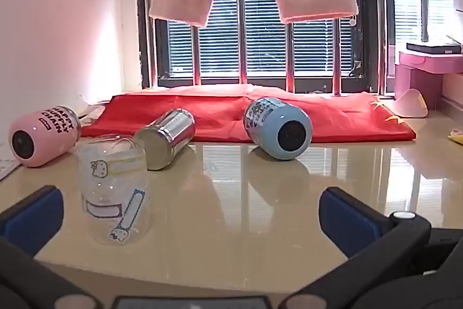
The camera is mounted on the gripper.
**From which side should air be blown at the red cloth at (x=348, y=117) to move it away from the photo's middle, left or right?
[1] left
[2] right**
1

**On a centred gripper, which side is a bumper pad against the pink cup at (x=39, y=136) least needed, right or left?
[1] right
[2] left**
1

